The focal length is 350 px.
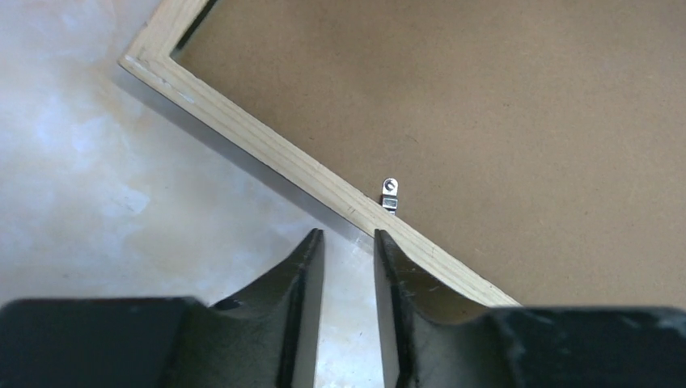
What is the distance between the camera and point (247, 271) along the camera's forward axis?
178mm

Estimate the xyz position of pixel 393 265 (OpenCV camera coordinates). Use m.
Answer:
(0.013, 0.021, 0.101)

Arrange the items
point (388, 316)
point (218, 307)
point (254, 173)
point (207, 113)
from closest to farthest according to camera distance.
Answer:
point (218, 307), point (388, 316), point (207, 113), point (254, 173)

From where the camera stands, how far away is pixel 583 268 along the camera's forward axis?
7.97 inches

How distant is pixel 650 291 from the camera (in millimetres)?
212

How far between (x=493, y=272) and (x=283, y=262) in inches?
5.31

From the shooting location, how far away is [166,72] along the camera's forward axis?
14.7 cm

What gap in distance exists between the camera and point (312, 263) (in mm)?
106

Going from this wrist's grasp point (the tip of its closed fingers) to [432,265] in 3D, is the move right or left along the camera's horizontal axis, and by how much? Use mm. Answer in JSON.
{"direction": "right", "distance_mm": 42}

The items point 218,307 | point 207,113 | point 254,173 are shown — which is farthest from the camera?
point 254,173

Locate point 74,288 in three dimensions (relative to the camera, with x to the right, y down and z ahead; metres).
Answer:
(-0.129, 0.045, 0.163)

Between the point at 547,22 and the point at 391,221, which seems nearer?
the point at 391,221

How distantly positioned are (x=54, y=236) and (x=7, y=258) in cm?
2.1

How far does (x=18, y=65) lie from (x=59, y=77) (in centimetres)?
1.6

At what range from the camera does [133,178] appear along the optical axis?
16.5cm

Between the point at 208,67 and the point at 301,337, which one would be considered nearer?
the point at 301,337

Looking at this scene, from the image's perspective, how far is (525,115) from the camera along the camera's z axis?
0.625 feet

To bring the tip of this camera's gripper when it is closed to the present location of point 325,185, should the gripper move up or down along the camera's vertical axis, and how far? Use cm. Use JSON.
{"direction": "up", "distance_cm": 2.3}

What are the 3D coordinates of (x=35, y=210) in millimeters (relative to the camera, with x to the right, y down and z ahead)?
(-143, 8, 158)

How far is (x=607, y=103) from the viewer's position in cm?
19.9

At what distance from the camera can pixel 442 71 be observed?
181mm

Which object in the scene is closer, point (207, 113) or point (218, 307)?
point (218, 307)

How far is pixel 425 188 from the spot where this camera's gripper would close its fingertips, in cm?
5.6

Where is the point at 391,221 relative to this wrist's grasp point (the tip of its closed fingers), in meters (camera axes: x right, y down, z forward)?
(0.020, -0.006, 0.021)

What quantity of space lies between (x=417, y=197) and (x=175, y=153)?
0.122 m

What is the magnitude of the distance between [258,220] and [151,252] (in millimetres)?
53

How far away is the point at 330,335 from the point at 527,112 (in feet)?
0.531
